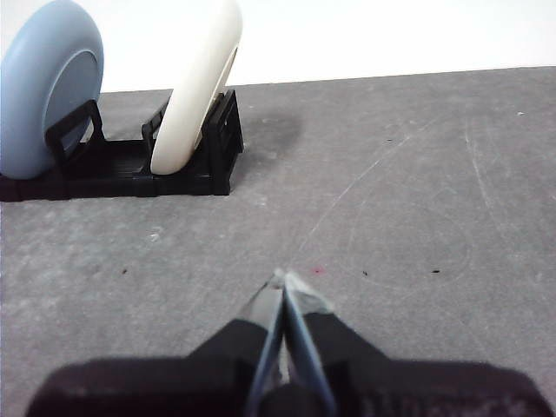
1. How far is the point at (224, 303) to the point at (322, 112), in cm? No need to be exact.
approximately 39cm
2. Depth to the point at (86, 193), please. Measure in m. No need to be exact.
approximately 0.43m
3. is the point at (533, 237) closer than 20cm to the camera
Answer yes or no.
no
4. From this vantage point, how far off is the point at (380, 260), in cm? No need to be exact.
approximately 31cm
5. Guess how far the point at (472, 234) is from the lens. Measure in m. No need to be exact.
approximately 0.33m
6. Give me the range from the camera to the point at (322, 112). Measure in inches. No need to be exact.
approximately 23in
